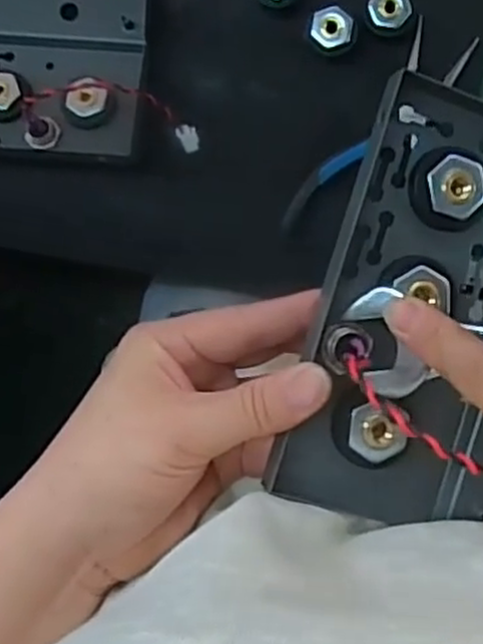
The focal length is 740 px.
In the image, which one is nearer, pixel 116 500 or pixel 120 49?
pixel 116 500

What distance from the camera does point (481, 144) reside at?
27.5cm

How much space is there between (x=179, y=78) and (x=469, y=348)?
289 millimetres

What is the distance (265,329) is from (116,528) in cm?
8.4

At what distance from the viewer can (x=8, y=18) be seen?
1.444 ft

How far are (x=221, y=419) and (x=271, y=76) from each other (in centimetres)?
26.6

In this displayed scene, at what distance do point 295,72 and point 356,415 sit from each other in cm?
25.1

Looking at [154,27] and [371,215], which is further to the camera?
[154,27]

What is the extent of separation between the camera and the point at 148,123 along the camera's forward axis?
16.83 inches

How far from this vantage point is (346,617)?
0.597ft

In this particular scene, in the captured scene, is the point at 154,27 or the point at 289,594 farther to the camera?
the point at 154,27

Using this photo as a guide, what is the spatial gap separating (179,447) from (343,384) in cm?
6.5

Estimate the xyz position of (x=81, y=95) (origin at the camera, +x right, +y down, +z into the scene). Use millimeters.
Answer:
(-90, -129, 423)

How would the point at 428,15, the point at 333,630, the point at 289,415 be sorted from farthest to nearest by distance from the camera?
1. the point at 428,15
2. the point at 289,415
3. the point at 333,630

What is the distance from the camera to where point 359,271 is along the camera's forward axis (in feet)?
0.888

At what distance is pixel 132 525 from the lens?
0.842ft

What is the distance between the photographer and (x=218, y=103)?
0.449 meters

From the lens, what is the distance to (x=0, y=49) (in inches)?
17.53

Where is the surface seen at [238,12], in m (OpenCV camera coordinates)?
(-0.001, -0.186, 0.436)

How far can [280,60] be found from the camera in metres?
0.439

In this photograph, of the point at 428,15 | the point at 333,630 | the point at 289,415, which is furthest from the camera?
the point at 428,15

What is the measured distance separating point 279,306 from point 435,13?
24.7 cm

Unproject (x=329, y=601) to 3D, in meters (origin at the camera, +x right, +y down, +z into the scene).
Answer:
(0.022, 0.070, 0.190)
